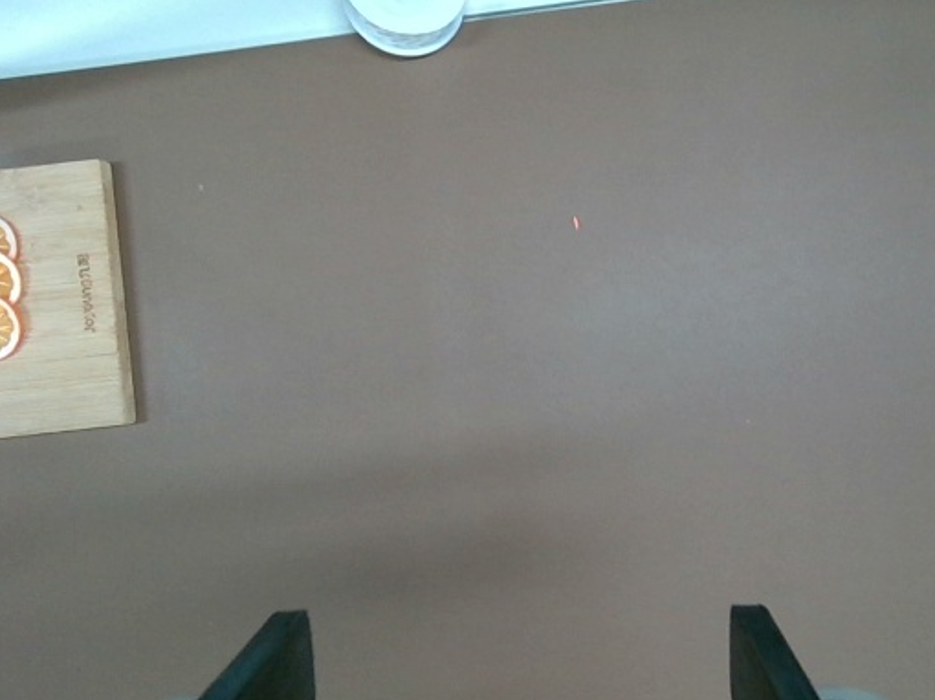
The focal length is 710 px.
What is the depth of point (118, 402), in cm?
62.1
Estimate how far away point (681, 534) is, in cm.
62.4
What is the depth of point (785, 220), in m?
0.624
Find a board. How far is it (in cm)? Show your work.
Pixel: (65, 378)
Endpoints: (32, 167), (58, 432)
Span in pixels = sqrt((58 - 32)**2 + (432 - 167)**2) = 266 px
Physical span ~ 23.6 cm
Distance from the camera = focal length * physical span / span in pixels = 710 * 23.6 / 266 = 63.0 cm
